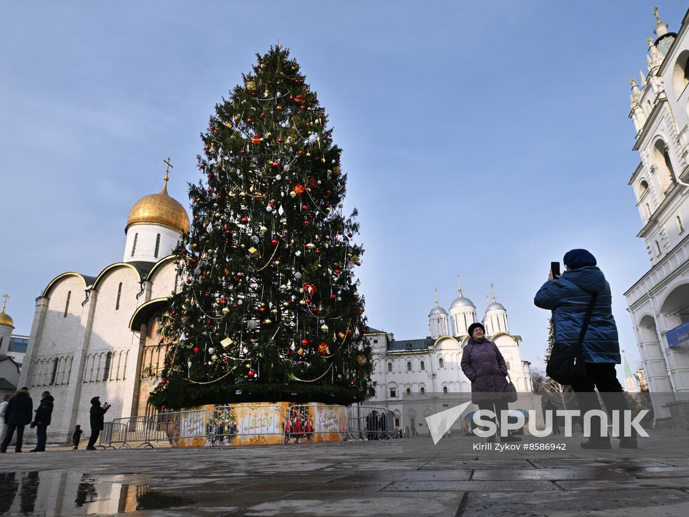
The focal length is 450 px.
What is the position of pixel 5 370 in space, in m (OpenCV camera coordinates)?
(-30.76, 10.13, 42.82)

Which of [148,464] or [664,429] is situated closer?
[148,464]

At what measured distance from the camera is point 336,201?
1472cm

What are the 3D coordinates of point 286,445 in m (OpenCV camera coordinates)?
(-1.10, 3.57, 8.65)

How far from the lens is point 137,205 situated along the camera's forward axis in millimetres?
34042

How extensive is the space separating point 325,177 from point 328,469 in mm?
12185

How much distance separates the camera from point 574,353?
12.9 ft

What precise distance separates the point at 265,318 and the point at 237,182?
171 inches

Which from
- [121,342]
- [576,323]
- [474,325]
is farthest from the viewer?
[121,342]

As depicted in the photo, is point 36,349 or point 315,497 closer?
point 315,497

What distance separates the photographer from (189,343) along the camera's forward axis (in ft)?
38.8

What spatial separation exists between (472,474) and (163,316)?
40.7 ft

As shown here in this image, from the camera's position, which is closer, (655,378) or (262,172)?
(262,172)

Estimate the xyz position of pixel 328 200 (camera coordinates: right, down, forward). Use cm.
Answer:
(-50, -184, 1436)

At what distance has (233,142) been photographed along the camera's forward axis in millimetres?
13796

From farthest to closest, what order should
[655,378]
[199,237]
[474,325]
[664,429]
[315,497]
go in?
[655,378]
[664,429]
[199,237]
[474,325]
[315,497]

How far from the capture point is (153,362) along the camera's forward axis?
26808mm

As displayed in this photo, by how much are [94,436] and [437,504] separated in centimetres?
1355

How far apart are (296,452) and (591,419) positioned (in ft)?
11.4

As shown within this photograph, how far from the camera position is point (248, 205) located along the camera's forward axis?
13.3 metres

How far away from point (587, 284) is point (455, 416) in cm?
231

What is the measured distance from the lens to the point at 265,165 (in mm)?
13705

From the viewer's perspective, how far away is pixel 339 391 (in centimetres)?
1213
